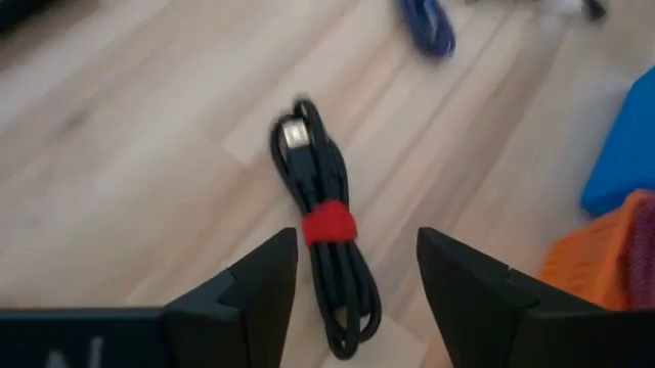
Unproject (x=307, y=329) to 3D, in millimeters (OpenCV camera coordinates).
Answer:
(-12, 73, 169)

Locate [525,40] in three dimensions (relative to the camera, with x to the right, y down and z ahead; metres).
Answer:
(0.154, -0.116, 0.258)

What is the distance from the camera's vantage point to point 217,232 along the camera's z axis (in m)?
0.176

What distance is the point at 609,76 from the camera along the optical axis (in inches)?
10.31

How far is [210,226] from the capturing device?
0.581 feet

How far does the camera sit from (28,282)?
0.155 m

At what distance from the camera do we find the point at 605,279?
0.462ft

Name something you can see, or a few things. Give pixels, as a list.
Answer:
- coiled black USB cable [325, 247]

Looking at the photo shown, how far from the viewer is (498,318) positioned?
0.208 ft

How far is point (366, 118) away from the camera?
21.3 cm

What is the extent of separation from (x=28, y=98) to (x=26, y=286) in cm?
10.3

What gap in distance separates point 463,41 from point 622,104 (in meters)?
0.136

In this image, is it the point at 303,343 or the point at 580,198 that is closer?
the point at 303,343

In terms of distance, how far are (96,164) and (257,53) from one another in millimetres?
115

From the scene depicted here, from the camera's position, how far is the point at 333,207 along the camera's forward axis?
16.3cm

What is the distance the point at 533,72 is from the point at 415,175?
13.7 cm

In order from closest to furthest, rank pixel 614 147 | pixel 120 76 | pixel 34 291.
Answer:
pixel 34 291 → pixel 120 76 → pixel 614 147

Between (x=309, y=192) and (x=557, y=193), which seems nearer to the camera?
(x=309, y=192)
